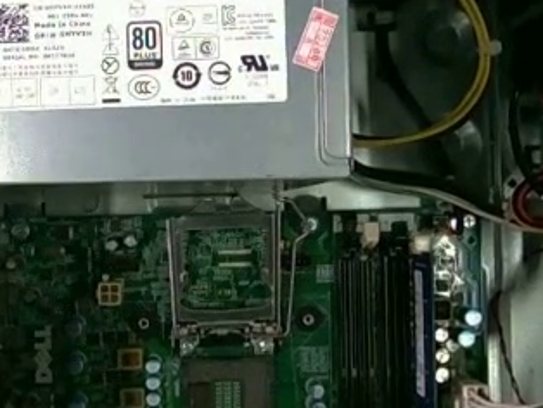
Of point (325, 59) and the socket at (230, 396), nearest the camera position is point (325, 59).
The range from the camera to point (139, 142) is 17cm.
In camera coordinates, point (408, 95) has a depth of 33cm.
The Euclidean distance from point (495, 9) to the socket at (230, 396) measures 22cm.
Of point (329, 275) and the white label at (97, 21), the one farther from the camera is point (329, 275).
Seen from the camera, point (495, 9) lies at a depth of 34cm.
